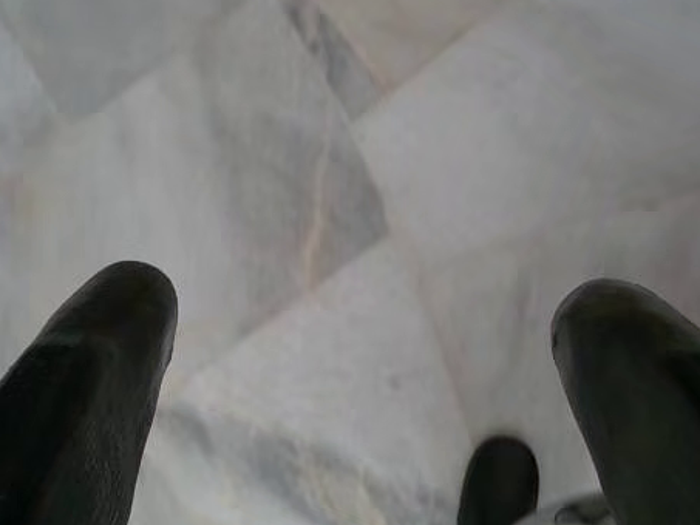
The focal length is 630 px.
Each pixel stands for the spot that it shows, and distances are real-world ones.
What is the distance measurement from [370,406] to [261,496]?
15.0cm

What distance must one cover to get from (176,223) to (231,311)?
0.408 ft

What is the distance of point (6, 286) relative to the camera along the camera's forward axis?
2.479 feet

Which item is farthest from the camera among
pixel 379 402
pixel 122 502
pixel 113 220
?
pixel 113 220

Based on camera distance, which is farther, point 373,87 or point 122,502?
point 373,87

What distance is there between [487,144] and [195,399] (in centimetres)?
42.3

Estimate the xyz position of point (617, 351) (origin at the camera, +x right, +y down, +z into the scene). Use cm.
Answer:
(3.6, 1.2, 8.5)

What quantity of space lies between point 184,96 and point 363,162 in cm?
23.8

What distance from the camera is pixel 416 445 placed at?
0.64m

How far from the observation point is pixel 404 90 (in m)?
0.71

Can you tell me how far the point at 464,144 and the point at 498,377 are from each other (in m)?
0.25

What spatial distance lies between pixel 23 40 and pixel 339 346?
598 mm

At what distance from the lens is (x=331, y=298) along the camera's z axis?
678 millimetres

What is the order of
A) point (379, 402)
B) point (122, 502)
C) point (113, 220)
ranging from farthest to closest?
1. point (113, 220)
2. point (379, 402)
3. point (122, 502)

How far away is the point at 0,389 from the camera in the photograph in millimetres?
65

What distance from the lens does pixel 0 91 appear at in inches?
32.22

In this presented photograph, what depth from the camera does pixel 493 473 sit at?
1.996 ft

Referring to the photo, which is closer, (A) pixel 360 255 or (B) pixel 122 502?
(B) pixel 122 502

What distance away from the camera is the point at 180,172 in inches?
28.79

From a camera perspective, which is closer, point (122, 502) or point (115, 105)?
point (122, 502)

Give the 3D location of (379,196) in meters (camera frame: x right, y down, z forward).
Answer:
(0.031, -0.071, 0.692)

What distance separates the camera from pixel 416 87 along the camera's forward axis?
0.71 m

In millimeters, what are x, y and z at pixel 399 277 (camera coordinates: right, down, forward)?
(52, 17, 674)
